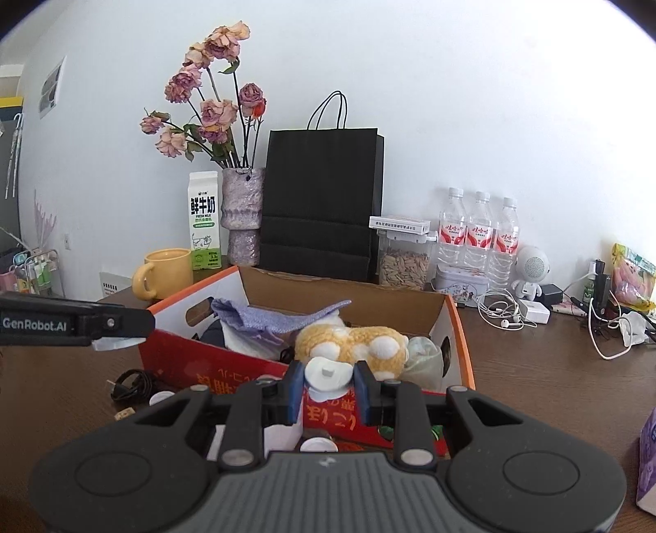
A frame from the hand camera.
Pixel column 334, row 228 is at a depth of 24 in.
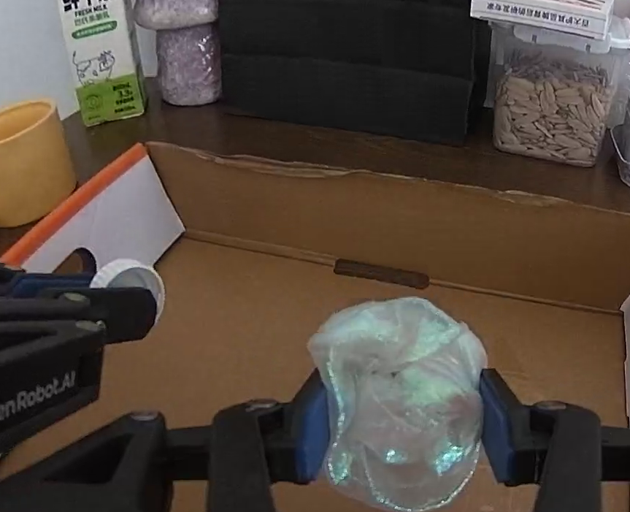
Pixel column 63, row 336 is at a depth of 4 in.
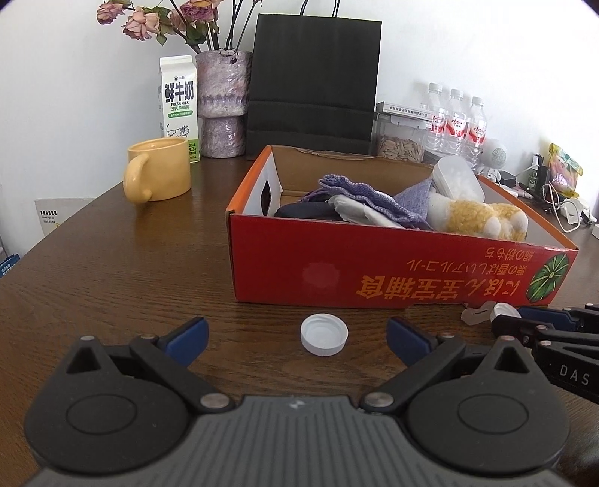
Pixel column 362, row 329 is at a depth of 7 in.
